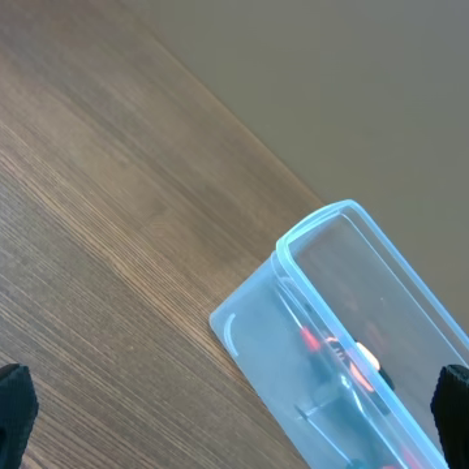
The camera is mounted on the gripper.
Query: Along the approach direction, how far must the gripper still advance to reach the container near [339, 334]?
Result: about 12.9 cm
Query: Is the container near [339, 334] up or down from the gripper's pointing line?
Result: down
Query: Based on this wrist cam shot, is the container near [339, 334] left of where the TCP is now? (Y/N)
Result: N
